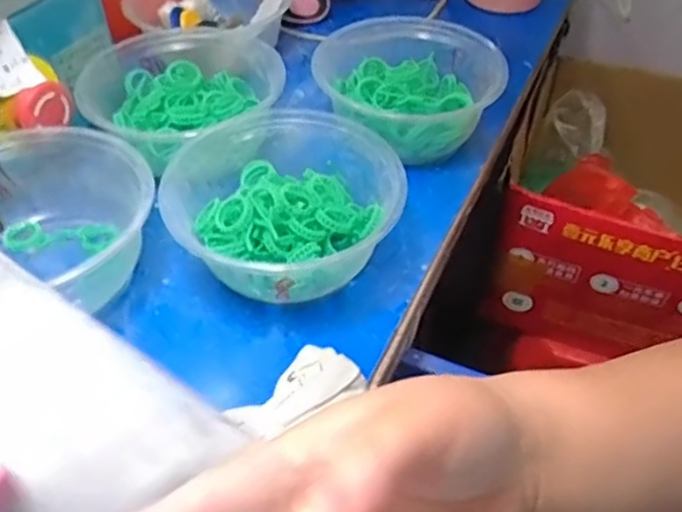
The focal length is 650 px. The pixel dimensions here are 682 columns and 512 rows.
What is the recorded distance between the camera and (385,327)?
1.219 feet

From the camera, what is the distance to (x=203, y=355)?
360mm

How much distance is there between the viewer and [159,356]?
1.178 feet

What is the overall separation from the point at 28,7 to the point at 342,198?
225 mm

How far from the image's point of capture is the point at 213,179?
0.404 meters

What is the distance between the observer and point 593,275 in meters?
0.607

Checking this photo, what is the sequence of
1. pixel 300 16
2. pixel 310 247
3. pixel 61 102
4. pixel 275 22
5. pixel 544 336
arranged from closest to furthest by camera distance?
pixel 310 247, pixel 61 102, pixel 275 22, pixel 300 16, pixel 544 336

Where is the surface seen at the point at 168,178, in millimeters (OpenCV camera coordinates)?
(-98, -44, 373)

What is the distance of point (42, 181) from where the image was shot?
420 millimetres

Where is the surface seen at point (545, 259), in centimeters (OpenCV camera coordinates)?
(19.9, 0.3, 62.0)

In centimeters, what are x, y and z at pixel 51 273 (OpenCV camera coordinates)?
(-17.5, 1.1, 40.0)

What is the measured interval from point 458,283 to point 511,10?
43.8 centimetres

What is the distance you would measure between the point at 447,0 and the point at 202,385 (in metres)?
0.486

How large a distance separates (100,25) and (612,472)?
42.0 centimetres

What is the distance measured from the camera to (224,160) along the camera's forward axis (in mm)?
409

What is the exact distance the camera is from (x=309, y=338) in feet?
1.198

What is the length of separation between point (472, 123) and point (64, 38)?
0.282m

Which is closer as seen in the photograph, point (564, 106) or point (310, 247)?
point (310, 247)

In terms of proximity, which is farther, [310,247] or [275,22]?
[275,22]

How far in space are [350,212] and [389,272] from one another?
47 mm

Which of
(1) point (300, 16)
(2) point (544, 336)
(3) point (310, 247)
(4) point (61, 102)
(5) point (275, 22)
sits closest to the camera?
(3) point (310, 247)

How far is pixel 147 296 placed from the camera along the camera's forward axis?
389 mm

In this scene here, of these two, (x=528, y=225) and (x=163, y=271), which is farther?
(x=528, y=225)
